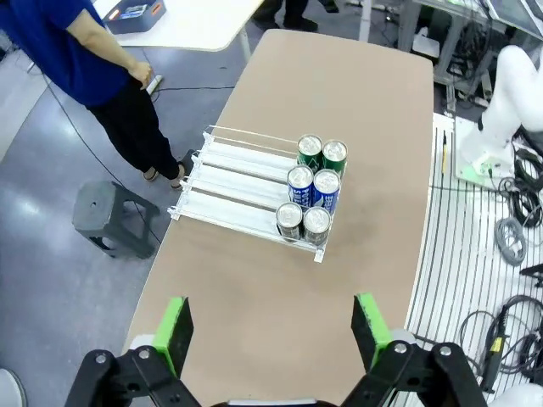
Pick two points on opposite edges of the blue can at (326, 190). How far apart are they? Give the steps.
Real size ≈ 4.7 cm
Edges: (314, 190), (339, 191)
Size in pixels = √((339 - 314)² + (191 - 190)²) = 25 px
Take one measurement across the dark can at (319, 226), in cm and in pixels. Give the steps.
Real size ≈ 4.8 cm
Edges: (304, 226), (329, 226)
Size in pixels = 329 - 304 = 25 px
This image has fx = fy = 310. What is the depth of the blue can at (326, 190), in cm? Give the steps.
Distance from the camera = focal length · real size / size in pixels = 310 · 4.7 / 25 = 58.3 cm
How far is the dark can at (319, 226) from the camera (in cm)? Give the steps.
Distance from the camera = focal length · real size / size in pixels = 310 · 4.8 / 25 = 59.5 cm
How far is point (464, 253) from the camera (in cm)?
75.8
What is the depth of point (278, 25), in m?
2.289
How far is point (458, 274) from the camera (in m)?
0.739
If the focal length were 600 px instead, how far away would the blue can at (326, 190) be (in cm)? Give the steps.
Distance from the camera = focal length · real size / size in pixels = 600 · 4.7 / 25 = 112.8 cm
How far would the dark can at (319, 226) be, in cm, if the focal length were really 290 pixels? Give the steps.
Distance from the camera = focal length · real size / size in pixels = 290 · 4.8 / 25 = 55.7 cm
